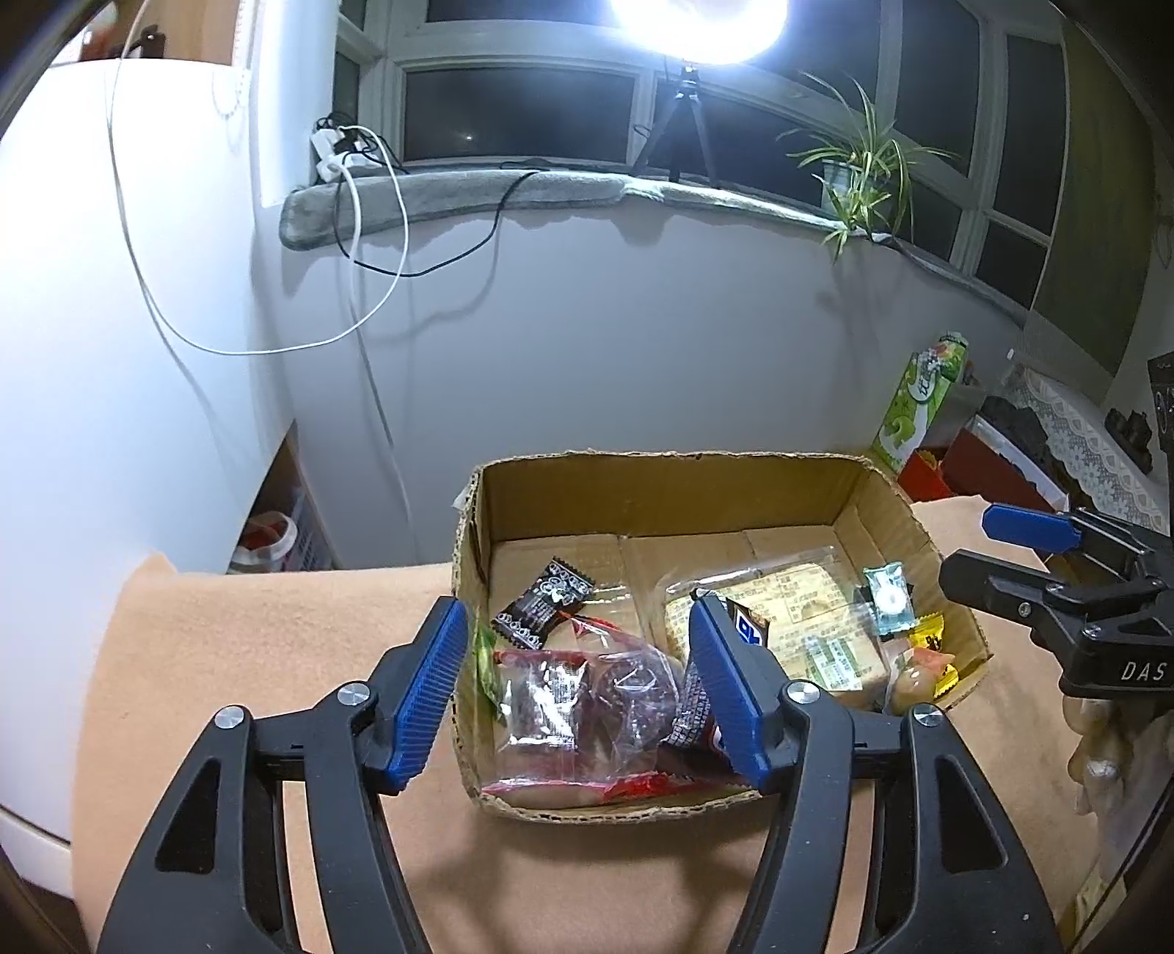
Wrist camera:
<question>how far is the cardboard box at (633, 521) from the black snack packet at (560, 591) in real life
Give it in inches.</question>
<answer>2.6in</answer>
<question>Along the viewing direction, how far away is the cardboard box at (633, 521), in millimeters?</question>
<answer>266mm</answer>
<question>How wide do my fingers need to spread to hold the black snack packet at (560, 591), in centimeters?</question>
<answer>2.3cm</answer>
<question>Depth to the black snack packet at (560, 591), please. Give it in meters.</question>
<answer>0.225m</answer>
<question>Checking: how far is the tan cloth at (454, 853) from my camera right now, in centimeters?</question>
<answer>13.7cm</answer>
